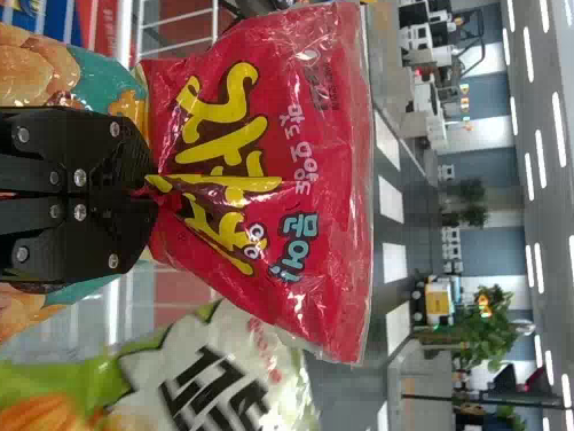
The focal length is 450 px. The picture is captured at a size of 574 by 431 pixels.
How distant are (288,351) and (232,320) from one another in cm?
4.4

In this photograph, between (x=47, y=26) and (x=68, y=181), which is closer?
(x=68, y=181)

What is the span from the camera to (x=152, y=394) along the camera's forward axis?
0.29 metres

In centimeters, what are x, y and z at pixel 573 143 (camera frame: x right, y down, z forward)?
(16.8, -4.2, 25.3)

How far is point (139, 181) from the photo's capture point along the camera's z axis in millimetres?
164

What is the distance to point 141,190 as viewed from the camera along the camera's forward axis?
0.17 metres

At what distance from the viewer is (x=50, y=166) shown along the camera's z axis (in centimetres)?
12.7

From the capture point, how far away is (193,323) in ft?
1.03

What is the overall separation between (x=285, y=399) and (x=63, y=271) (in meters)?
0.21

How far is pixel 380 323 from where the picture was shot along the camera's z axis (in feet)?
17.17

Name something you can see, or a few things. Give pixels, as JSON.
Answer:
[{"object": "red bag", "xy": [322, 139]}]

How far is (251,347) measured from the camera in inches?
12.06

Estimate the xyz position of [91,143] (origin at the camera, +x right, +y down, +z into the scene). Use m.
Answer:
(-0.060, -0.022, 0.141)

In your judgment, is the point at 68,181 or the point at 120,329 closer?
the point at 68,181

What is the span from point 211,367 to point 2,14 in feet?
1.04

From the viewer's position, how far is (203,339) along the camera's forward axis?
0.30 metres
